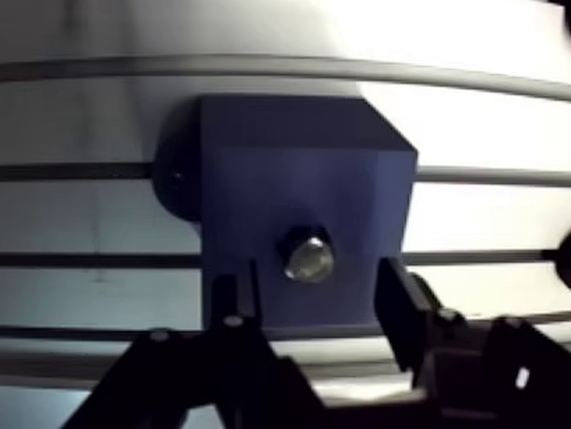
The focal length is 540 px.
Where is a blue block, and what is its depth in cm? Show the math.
Position in the image: (299, 155)
Edge pixels: (201, 212), (406, 212)
Apparent size = 406 - 201 = 205 px
Actual size ≈ 7.1 cm
Depth = focal length · actual size / apparent size = 540 · 7.1 / 205 = 18.7 cm
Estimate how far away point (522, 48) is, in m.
0.223
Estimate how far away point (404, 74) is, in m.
0.237
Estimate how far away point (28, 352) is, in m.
0.302
